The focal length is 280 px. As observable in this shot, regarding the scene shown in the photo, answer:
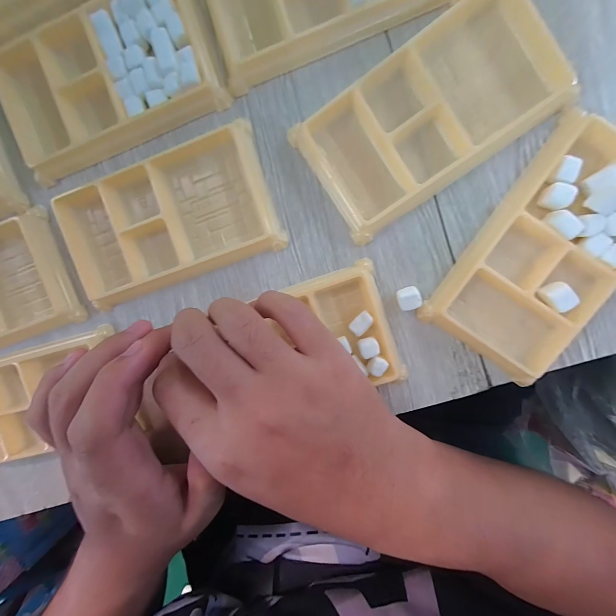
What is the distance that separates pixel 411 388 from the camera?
17.8cm

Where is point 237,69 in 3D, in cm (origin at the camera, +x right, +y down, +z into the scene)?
(-4.0, -13.4, 15.5)

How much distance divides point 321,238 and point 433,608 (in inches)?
9.47

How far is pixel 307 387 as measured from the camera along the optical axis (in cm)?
12.0

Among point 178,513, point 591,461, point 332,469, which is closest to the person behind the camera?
point 332,469

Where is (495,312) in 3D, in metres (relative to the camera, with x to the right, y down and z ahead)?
(0.113, 0.003, 0.167)

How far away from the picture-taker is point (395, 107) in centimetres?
15.9

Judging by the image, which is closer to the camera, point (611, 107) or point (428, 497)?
point (428, 497)

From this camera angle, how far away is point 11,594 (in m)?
0.36

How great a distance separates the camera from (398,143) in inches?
6.05

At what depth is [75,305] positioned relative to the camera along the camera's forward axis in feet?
0.62

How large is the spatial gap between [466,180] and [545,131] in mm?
47

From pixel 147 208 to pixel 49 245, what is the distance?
0.07 meters

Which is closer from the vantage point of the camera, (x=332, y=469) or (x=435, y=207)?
(x=332, y=469)

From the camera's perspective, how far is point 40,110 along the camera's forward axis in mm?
179

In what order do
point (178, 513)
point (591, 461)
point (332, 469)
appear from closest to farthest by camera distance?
1. point (332, 469)
2. point (178, 513)
3. point (591, 461)

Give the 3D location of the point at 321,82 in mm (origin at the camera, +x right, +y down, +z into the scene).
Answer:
(8, -133, 162)

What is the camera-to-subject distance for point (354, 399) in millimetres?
129

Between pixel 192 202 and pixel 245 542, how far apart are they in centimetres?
28.1

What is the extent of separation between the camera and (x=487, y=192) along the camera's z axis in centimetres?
16.1

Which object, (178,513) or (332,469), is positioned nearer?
(332,469)

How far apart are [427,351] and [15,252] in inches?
11.32

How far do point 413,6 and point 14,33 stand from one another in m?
0.24
